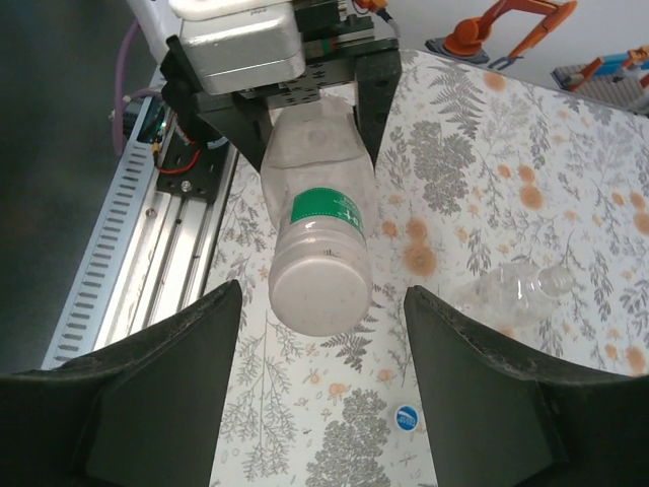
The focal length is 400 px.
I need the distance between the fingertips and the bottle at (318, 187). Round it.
0.06 m
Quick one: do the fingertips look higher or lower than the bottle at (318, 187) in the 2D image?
lower
